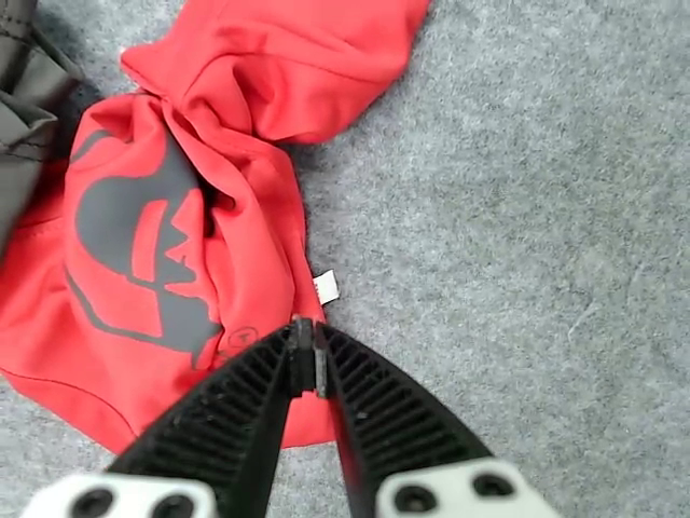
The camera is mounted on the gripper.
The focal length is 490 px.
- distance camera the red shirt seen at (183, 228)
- 6.8 in
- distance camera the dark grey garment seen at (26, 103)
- 7.5 in
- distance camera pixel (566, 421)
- 9.6 in
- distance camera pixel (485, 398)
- 9.5 in
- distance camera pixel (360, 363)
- 4.6 in
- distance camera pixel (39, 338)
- 8.8 in
